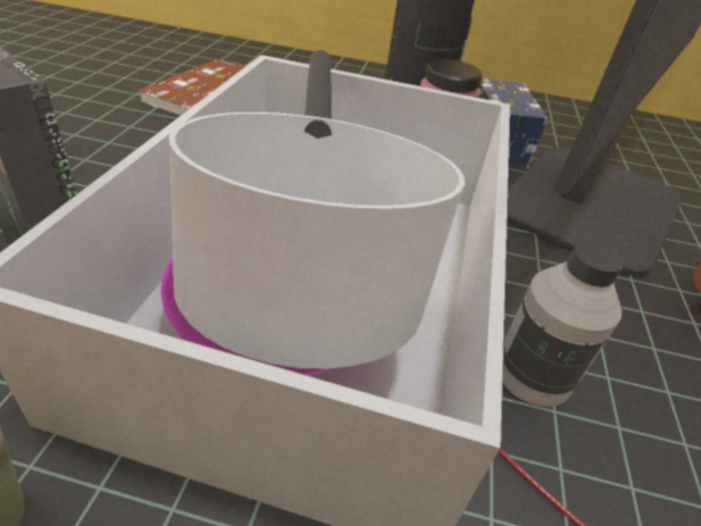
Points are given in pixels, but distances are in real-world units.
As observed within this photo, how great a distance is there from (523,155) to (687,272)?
0.236 metres

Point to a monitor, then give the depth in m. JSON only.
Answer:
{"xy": [619, 193], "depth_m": 0.606}

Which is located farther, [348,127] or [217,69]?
[217,69]

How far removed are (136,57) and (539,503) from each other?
2.714 feet

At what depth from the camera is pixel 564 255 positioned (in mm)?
515

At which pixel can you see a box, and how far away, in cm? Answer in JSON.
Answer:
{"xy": [5, 130], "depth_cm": 29.1}

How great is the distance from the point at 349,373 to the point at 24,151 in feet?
0.845

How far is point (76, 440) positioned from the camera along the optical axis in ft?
1.016

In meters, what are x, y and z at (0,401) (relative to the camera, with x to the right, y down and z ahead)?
(-0.228, 0.090, 0.325)

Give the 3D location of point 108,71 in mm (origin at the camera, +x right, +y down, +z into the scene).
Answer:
(-365, -290, 748)

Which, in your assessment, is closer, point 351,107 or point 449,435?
point 449,435

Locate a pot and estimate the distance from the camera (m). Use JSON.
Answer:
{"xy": [305, 250], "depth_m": 0.231}

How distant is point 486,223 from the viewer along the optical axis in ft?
1.221

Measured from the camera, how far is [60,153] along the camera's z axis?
32.2 cm

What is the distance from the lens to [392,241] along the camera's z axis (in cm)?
24.0

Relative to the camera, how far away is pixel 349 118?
0.535 meters

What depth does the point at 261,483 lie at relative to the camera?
280 mm

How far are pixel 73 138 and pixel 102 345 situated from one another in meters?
0.453

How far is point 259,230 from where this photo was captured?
229 mm

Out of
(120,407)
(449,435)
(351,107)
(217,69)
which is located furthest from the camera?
(217,69)
